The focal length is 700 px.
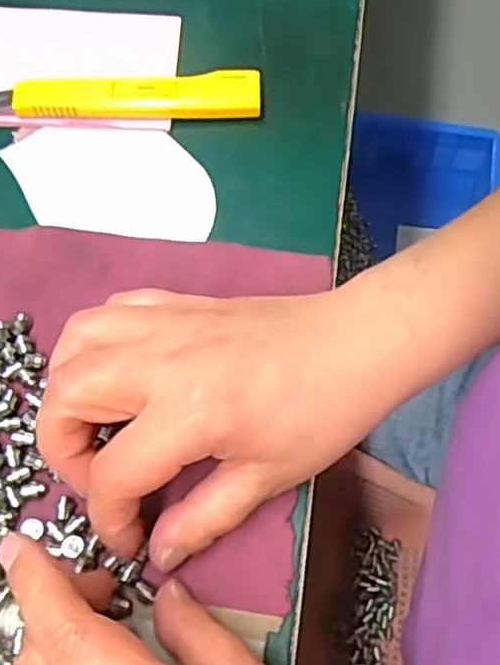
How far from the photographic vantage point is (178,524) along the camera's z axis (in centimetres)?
25.5

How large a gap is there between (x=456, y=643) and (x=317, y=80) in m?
0.260

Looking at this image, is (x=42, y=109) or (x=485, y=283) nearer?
(x=485, y=283)

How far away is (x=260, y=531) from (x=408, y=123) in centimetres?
98.2

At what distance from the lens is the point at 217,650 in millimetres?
232

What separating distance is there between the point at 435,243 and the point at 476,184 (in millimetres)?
982

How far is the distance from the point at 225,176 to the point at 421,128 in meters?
0.889

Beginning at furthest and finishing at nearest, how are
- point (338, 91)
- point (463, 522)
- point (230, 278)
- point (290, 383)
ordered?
1. point (338, 91)
2. point (230, 278)
3. point (463, 522)
4. point (290, 383)

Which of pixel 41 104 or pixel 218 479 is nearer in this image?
pixel 218 479

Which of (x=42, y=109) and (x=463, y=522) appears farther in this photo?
(x=42, y=109)

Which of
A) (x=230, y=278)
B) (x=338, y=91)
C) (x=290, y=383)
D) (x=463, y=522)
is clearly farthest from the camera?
(x=338, y=91)

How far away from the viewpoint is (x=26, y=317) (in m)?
0.306

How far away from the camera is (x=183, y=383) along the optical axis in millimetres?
227

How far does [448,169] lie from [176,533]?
1.057 metres

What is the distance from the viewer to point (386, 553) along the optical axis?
0.496m

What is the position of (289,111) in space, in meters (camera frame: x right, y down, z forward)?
(0.019, -0.107, 0.343)

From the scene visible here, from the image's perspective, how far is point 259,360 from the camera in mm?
237

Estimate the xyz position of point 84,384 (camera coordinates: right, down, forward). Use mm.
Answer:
(-54, 17, 234)

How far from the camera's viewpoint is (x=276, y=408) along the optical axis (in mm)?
233

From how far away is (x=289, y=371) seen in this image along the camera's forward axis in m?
0.236

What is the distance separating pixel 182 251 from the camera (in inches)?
12.34

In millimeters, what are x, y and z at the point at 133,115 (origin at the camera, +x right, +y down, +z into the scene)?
(-54, -102, 336)
